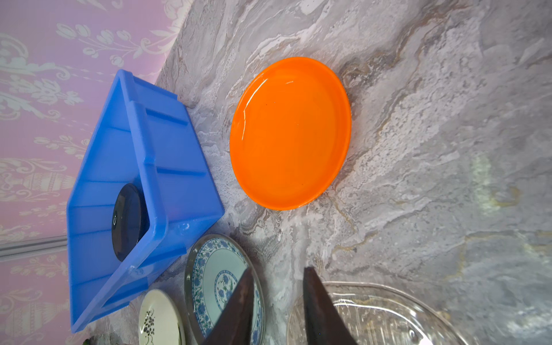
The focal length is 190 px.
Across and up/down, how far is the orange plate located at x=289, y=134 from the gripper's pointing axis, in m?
0.017 m right / 0.021 m up
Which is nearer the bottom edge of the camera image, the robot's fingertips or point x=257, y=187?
the robot's fingertips
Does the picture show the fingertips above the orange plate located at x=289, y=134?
no
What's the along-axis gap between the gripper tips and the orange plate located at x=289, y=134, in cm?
14.8 cm
